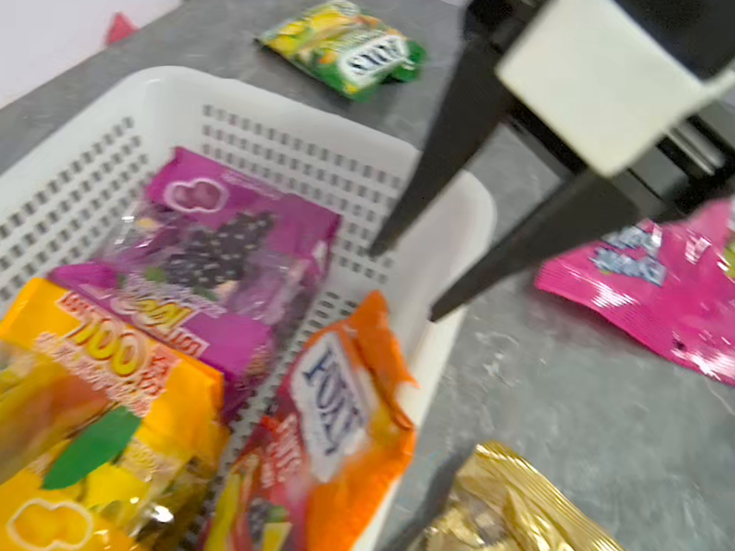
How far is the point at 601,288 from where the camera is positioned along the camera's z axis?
1.387 feet

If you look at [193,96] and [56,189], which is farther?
[193,96]

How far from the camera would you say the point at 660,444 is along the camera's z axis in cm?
37.1

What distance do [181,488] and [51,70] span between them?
486mm

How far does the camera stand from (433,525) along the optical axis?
29.0 centimetres

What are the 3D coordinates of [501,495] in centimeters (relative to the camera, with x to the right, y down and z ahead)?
(7.3, 11.8, 30.6)

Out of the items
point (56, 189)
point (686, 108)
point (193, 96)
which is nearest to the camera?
point (686, 108)

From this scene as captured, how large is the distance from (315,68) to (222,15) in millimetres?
181

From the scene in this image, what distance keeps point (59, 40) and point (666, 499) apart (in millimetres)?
649

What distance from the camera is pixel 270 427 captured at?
21.9 cm

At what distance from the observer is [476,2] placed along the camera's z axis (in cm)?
18.0

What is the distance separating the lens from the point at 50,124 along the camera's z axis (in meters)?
0.48

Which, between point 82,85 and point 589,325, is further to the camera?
point 82,85

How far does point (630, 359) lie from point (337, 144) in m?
0.26

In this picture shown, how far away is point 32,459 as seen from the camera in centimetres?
22.1

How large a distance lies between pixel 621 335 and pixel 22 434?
1.323 feet

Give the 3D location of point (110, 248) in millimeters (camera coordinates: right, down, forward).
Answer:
(-170, -17, 323)

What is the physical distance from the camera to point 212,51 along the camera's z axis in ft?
1.95

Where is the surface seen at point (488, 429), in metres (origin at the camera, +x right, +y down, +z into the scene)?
(0.076, 0.096, 0.355)

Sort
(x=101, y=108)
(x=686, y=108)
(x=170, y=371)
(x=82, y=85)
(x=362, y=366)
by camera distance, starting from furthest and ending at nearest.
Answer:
(x=82, y=85)
(x=101, y=108)
(x=170, y=371)
(x=362, y=366)
(x=686, y=108)

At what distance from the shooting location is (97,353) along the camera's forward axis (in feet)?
0.85

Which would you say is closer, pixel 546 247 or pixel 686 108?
pixel 686 108

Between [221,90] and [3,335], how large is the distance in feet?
0.67
